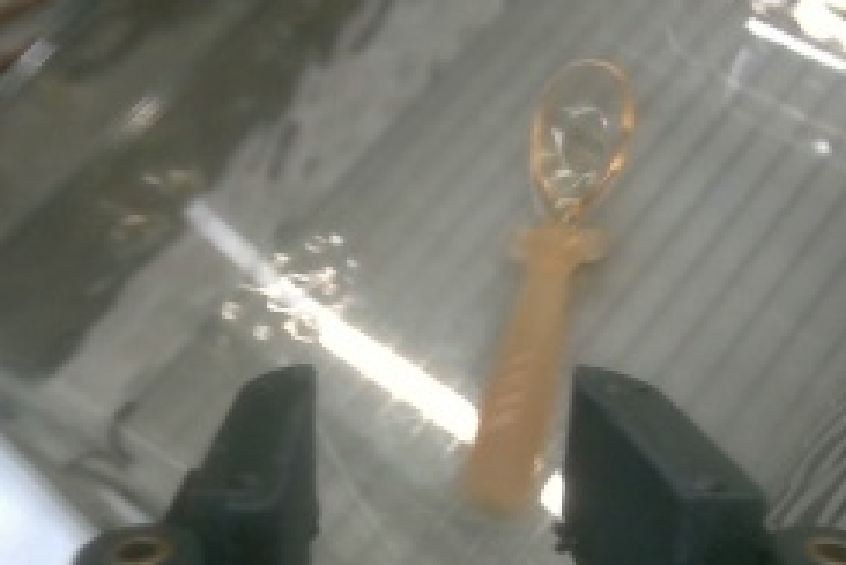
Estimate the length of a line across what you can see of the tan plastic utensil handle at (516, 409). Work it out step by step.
Actual size ≈ 7.8 cm
Opposite edges: (490, 509), (566, 228)
Apparent size = √((566 - 490)² + (509 - 228)²) = 291 px
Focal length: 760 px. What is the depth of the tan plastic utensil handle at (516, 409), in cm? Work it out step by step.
Depth = focal length × actual size / apparent size = 760 × 7.8 / 291 = 20.4 cm
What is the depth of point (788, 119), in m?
0.221
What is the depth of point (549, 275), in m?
0.200
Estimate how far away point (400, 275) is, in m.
0.218
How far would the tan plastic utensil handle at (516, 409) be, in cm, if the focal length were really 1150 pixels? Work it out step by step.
Depth = focal length × actual size / apparent size = 1150 × 7.8 / 291 = 30.8 cm
